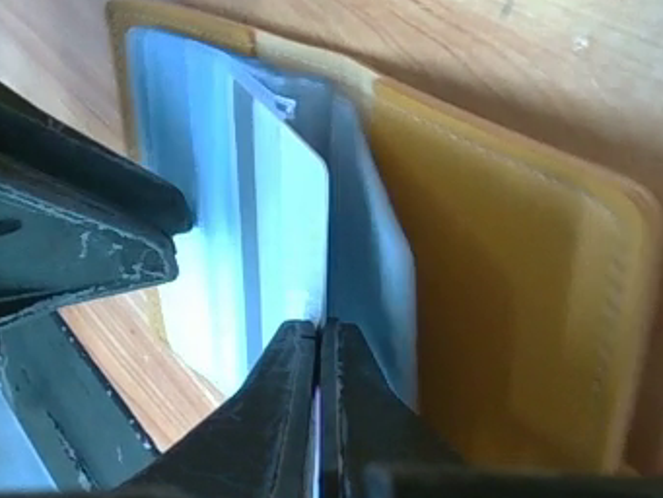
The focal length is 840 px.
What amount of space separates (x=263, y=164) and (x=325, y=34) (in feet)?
0.094

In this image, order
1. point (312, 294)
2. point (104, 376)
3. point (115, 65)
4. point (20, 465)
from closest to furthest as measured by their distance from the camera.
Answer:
point (312, 294) < point (115, 65) < point (104, 376) < point (20, 465)

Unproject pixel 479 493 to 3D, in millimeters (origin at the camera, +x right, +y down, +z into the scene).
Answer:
(6, 10, 34)

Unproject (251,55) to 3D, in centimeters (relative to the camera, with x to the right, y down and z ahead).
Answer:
(-1.7, -4.1, 17.4)

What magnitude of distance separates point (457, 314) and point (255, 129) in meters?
0.057

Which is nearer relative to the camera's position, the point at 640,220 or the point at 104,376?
the point at 640,220

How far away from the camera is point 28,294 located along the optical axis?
0.190 meters

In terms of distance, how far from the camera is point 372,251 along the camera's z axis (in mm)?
145

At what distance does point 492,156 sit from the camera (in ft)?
0.411

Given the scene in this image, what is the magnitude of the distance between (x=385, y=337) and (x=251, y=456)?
62 millimetres

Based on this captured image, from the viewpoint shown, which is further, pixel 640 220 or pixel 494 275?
pixel 494 275

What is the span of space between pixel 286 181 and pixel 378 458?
83 mm

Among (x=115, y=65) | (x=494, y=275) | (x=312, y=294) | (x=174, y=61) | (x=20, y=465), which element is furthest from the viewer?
(x=20, y=465)

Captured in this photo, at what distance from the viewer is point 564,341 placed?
0.123m

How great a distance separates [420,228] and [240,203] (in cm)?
5.4

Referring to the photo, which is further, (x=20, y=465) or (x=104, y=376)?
(x=20, y=465)

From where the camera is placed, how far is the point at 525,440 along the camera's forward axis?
0.134m

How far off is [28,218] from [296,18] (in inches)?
2.82

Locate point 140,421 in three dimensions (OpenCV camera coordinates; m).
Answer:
(-0.071, 0.064, 0.311)

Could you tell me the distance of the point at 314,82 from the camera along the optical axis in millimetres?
155

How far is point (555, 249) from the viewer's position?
0.392ft

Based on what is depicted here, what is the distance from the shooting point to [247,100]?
0.545ft

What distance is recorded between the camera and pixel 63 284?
0.189m
